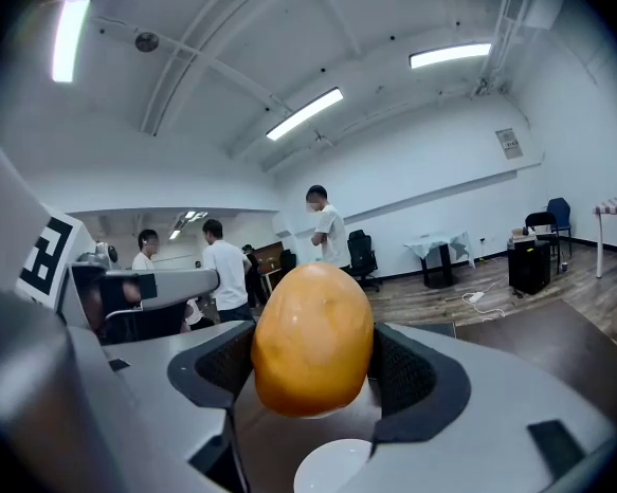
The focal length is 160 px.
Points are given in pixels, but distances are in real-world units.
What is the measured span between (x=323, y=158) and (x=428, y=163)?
2205 mm

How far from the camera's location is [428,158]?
7.674 feet

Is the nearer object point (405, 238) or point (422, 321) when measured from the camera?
point (422, 321)

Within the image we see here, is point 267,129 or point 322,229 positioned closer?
point 322,229

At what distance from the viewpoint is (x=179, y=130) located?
1.991 metres

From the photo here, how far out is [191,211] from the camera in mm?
2429

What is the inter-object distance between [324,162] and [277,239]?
2399 mm

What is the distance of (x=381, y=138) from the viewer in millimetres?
2695

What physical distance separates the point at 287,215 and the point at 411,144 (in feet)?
10.705

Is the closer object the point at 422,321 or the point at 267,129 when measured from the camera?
the point at 422,321

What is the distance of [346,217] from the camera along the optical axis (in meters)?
3.396

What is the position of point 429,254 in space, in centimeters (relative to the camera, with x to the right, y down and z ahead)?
(227.2, 15.2, 260.0)

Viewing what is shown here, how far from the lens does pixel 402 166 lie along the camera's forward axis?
2620 mm

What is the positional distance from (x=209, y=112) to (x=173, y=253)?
5.214m

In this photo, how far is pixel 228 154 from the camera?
296.8cm

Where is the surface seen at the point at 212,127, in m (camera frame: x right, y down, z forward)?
(-1.736, -2.129, 2.244)

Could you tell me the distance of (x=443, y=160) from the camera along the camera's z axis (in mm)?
2191
